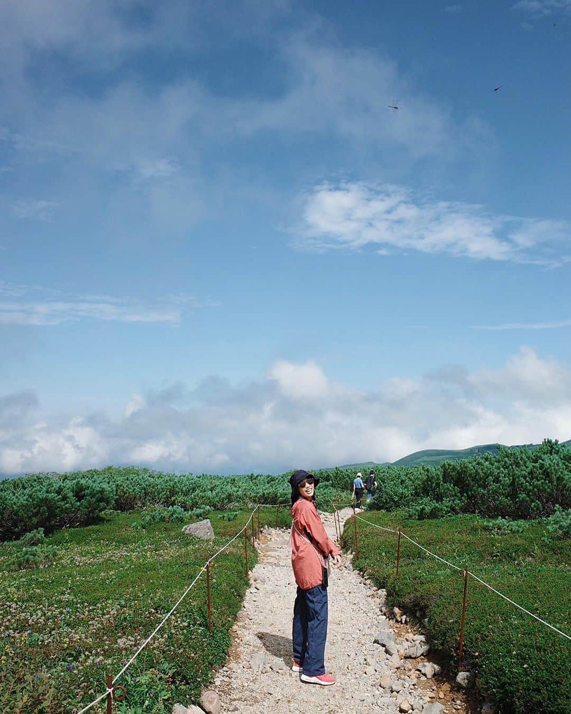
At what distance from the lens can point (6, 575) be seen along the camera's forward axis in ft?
50.1

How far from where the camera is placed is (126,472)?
41656 millimetres

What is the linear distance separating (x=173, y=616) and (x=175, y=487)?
21280 millimetres

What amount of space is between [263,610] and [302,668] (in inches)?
157

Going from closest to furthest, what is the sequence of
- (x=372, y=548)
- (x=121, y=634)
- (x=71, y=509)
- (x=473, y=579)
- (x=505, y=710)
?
(x=505, y=710) → (x=121, y=634) → (x=473, y=579) → (x=372, y=548) → (x=71, y=509)

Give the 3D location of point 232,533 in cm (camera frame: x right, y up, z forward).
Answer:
(-197, -652, 2078)

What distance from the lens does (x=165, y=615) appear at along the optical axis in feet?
34.5

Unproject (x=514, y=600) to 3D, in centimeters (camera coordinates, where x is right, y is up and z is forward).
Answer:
(445, -473, 1091)

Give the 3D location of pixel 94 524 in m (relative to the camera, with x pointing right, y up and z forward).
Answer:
(-8.13, -7.14, 23.97)

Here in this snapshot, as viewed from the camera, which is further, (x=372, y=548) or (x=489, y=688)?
(x=372, y=548)

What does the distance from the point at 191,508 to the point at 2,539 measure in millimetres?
9355

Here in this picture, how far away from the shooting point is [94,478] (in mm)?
30219

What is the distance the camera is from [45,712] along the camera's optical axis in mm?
6852

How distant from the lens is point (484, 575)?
512 inches

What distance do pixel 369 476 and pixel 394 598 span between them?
74.4 feet

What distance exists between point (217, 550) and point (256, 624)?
4.64 metres

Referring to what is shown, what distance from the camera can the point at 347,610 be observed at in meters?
14.1

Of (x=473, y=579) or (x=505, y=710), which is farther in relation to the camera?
(x=473, y=579)

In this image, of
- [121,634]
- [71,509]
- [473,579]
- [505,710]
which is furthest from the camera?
[71,509]

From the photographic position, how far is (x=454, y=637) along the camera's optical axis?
1017cm

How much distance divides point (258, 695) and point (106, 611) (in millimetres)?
3549

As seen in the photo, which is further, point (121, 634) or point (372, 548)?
point (372, 548)

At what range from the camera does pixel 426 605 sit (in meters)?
12.0
